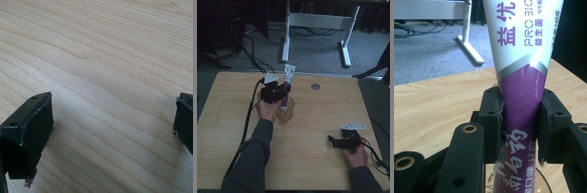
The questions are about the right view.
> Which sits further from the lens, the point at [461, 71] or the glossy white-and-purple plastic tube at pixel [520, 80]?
The point at [461, 71].
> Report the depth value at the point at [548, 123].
Approx. 7.7 centimeters.
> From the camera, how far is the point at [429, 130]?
Approx. 28.0 centimeters.
